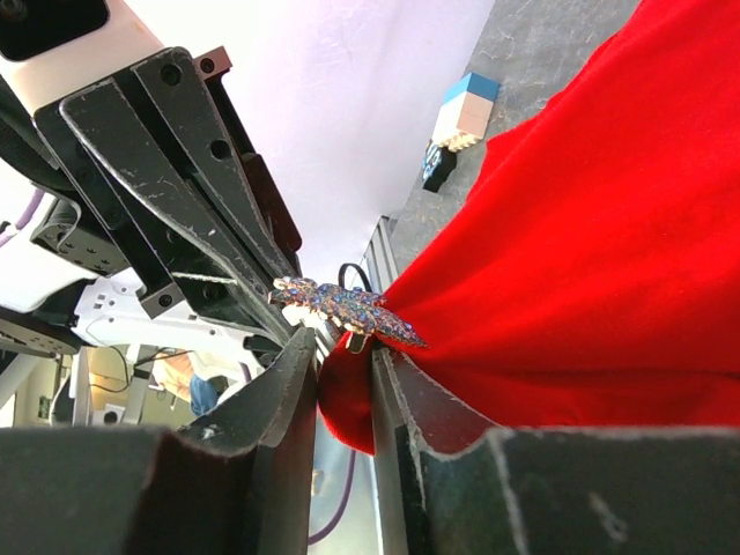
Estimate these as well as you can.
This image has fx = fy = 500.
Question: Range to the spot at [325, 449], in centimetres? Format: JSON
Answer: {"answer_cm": 69}

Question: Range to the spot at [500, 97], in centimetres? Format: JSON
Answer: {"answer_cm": 49}

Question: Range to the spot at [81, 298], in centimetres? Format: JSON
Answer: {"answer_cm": 49}

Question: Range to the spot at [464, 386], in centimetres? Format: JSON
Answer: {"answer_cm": 15}

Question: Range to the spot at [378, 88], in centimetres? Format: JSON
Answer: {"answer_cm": 69}

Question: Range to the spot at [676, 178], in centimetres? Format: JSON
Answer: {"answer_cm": 17}

